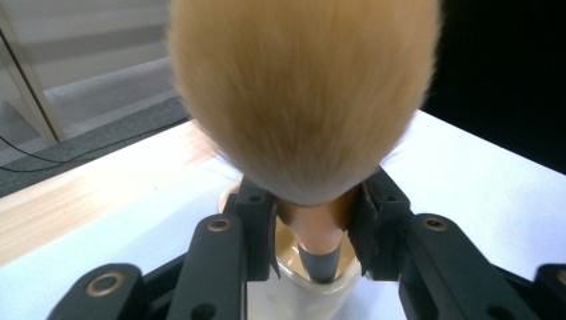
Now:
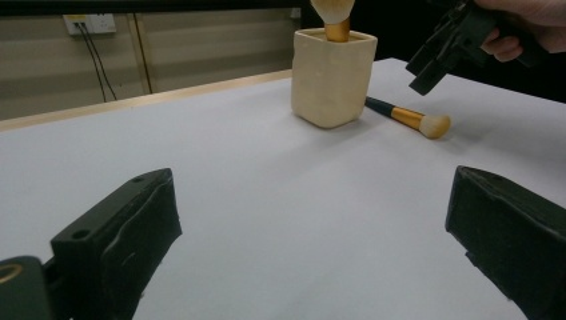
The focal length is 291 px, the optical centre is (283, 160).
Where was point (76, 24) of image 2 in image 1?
out of view
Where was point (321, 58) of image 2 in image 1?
[285, 295]
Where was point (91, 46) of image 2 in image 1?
out of view
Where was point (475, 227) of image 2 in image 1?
on the gripper
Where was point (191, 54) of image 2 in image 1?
[82, 26]
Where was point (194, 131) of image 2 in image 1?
out of view
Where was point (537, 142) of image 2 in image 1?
out of view
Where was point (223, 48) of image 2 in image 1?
[129, 17]
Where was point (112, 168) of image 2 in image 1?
out of view
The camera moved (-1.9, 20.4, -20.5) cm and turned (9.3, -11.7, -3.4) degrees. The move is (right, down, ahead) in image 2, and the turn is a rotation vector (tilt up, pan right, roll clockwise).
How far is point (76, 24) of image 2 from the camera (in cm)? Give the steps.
In image 1: out of view, so can't triangulate
Depth by eye ~ 115.1 cm
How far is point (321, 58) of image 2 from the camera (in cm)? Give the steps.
In image 1: (285, 295)
Lens distortion: small
Without the rotation = (285, 295) rotated by (-9.3, 11.7, 3.4) degrees = (338, 363)
Parallax in y = 363 - 58 = 305 px
Pixels from centre = 363 - 160 = 203 px
Depth = (focal length * move down - pixels from centre * move ahead) / parallax = (291 * 20.4 - 203 * (-20.5)) / 305 = (5936.4 - (-4161.5)) / 305 = 10097.9 / 305 = 33.1 cm
